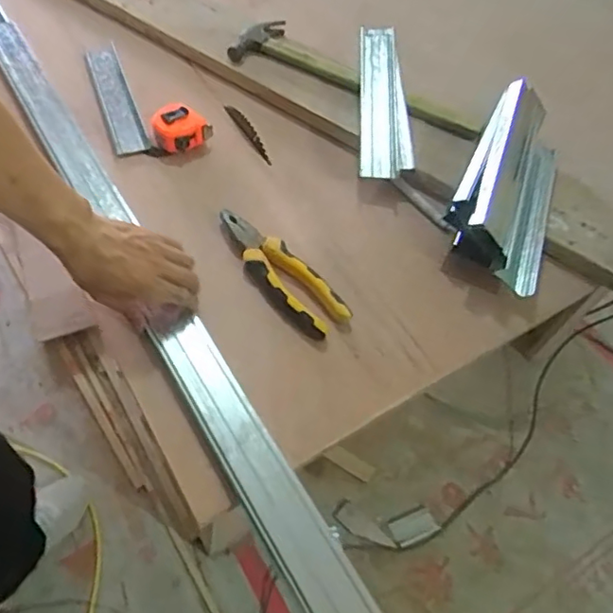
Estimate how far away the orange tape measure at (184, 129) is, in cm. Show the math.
Opposite edges: (150, 128), (212, 128)
Real size across the view ~ 8.5 cm
Size in the image = 212 - 150 = 62 px
Focal length ~ 570 px
Distance from the camera = focal length * real size / size in the image = 570 * 8.5 / 62 = 78.1 cm
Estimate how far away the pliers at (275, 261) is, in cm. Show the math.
Opposite edges: (224, 209), (341, 326)
Real size across the view ~ 19.3 cm
Size in the image = sqrt((341 - 224)**2 + (326 - 209)**2) = 165 px
Distance from the camera = focal length * real size / size in the image = 570 * 19.3 / 165 = 66.7 cm
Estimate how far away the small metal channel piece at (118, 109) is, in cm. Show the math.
Opposite edges: (94, 49), (136, 155)
Real size across the view ~ 16.8 cm
Size in the image = sqrt((136 - 94)**2 + (155 - 49)**2) = 114 px
Distance from the camera = focal length * real size / size in the image = 570 * 16.8 / 114 = 84.0 cm
